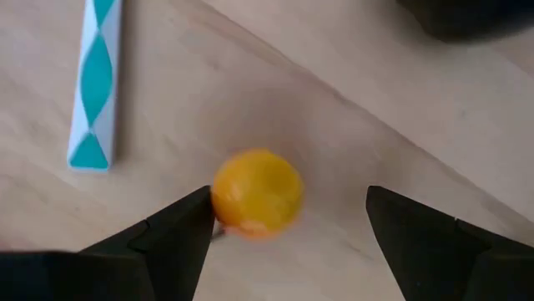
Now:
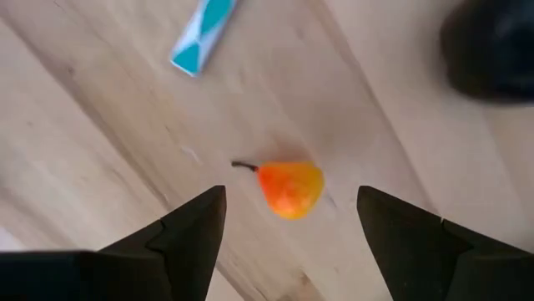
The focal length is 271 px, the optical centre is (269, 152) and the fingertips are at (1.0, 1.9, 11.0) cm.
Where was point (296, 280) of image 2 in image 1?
out of view
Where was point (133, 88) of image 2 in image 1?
[53, 212]
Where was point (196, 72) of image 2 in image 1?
[108, 166]
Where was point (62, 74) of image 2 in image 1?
out of view
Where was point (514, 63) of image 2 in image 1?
out of view
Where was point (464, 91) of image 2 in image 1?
[453, 37]
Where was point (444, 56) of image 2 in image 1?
[404, 6]
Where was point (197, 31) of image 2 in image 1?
[85, 119]
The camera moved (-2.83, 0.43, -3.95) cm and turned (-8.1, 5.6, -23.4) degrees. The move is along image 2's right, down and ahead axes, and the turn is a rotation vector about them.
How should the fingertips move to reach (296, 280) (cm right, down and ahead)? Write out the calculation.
In image 1: out of view, so can't triangulate
Depth: about 17.6 cm
Right of the camera = (x - centre x) * depth / focal length = (296 - 269) * 17.6 / 271 = 1.8 cm
Down from the camera = (y - centre y) * depth / focal length = (280 - 152) * 17.6 / 271 = 8.3 cm
Offset = (right, down, depth) - fingertips = (1.8, 8.3, 17.6) - (1.0, 1.9, 11.0) = (0.8, 6.4, 6.6) cm
Between the fingers? no
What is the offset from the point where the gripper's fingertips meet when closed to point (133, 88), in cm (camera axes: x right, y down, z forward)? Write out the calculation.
In image 1: (53, 212)
Lens distortion: small
Without the rotation = (53, 212) rotated by (8.1, -5.6, 23.4) degrees = (7, 73)
Disparity in x = 7 - 133 = -126 px
Pixels from centre = 7 - 269 = -262 px
Depth = (focal length * move right - pixels from centre * move ahead) / disparity = (271 * (-2.83) - (-262) * (-3.95)) / (-126) = (-766.93 - 1034.9) / (-126) = -1801.83 / (-126) = 14.3 cm
Right of the camera = (x - centre x) * depth / focal length = (133 - 269) * 14.3 / 271 = -7.2 cm
Down from the camera = (y - centre y) * depth / focal length = (88 - 152) * 14.3 / 271 = -3.4 cm
Offset = (right, down, depth) - fingertips = (-7.2, -3.4, 14.3) - (1.0, 1.9, 11.0) = (-8.2, -5.3, 3.3) cm
Between the fingers? no
